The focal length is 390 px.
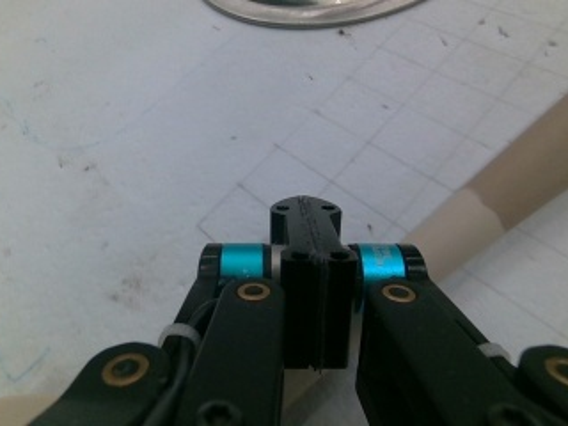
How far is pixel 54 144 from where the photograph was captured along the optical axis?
15.4cm

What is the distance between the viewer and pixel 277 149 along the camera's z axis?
136mm

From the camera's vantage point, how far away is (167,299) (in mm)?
115

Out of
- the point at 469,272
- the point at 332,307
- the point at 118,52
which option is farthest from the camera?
the point at 118,52

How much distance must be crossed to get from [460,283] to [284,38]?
121 mm

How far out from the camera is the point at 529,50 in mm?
142

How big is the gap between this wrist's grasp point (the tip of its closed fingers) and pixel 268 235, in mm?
12

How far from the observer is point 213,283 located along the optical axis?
77 mm

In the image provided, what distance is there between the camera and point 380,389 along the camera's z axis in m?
0.067

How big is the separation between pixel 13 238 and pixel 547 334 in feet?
0.552

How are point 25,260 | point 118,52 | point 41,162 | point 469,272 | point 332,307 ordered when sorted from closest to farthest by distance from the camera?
point 332,307 → point 469,272 → point 25,260 → point 41,162 → point 118,52

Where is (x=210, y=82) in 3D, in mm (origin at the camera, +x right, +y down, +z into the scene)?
(-31, -54, 158)

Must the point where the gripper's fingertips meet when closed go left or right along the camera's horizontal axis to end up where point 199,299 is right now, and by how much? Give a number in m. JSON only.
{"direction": "left", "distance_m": 0.021}

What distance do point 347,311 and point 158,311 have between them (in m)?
0.064

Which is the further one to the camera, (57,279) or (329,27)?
(329,27)

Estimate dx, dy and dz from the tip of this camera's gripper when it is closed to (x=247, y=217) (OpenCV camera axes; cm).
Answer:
(-1.6, -0.5, 1.2)

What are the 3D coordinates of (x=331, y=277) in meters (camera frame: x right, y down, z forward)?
(0.009, 0.012, 0.072)

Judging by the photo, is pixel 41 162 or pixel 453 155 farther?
pixel 41 162

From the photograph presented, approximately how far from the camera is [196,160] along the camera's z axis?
0.139 metres

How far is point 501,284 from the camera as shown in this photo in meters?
0.104

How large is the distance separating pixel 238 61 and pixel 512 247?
123mm

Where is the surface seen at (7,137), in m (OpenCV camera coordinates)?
(-0.122, -0.033, 0.161)

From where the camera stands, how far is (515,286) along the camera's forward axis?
0.104 metres

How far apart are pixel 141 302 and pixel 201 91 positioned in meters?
0.089

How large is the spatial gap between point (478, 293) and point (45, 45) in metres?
0.223

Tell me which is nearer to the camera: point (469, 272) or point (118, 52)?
point (469, 272)

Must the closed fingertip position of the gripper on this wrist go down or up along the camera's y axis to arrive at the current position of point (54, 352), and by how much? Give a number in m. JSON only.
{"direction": "down", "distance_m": 0.036}
